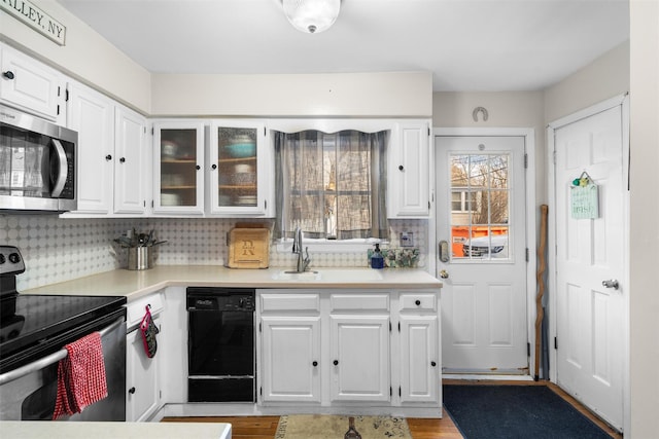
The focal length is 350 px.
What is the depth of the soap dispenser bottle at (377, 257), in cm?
285.4
